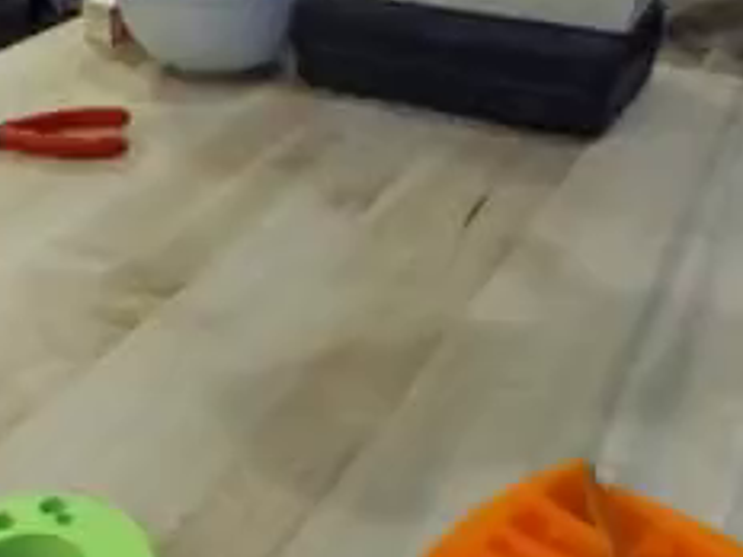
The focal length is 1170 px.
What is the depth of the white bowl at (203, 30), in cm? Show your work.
Real size ~ 12.2 cm
Opposite edges: (120, 6), (293, 6)
Size in the image = 293 - 120 = 173 px
Depth = focal length * real size / size in the image = 1170 * 12.2 / 173 = 82.5 cm
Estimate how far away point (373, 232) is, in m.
0.66
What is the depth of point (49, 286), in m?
0.60
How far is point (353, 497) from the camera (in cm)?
46.3
